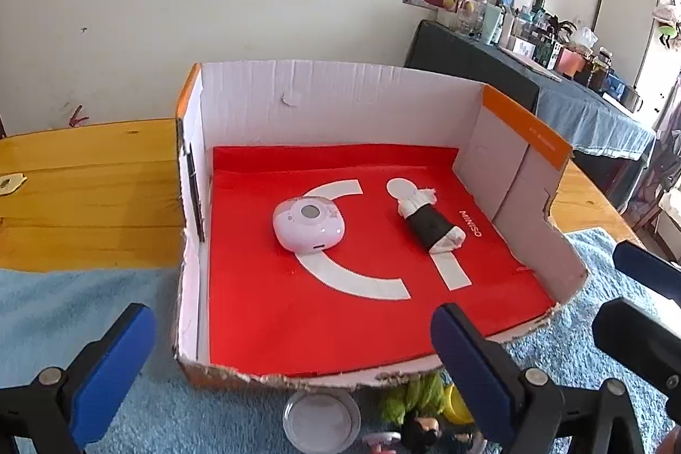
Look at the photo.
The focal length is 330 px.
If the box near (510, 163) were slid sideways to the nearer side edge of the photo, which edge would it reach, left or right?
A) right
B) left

A) right

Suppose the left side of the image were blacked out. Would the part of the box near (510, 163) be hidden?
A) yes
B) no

B) no

